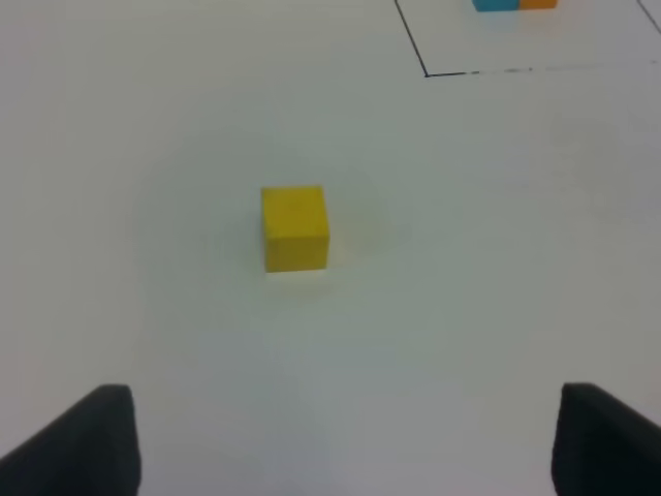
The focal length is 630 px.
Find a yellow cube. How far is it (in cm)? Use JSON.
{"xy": [296, 237], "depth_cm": 37.5}
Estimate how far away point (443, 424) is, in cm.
35.0
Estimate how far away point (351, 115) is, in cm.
48.2
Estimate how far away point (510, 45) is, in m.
0.535
